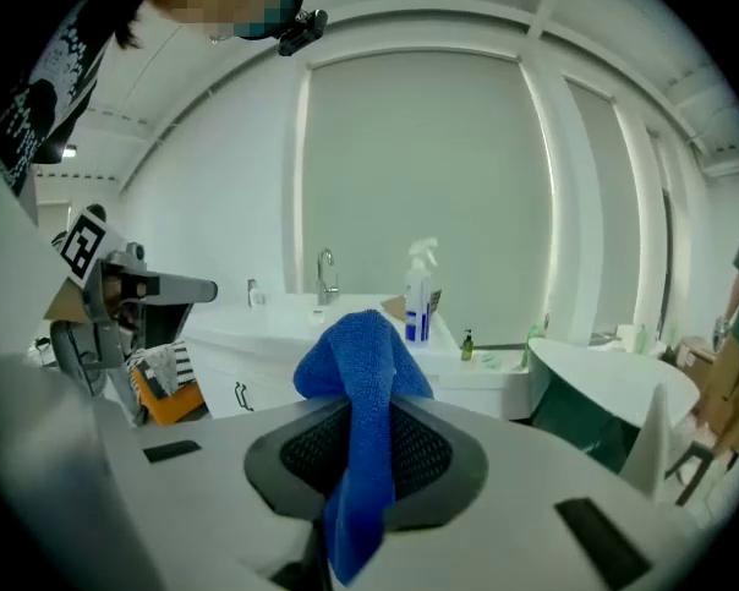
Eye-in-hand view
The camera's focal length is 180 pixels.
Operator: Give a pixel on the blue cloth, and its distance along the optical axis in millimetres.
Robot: (354, 354), 96 millimetres
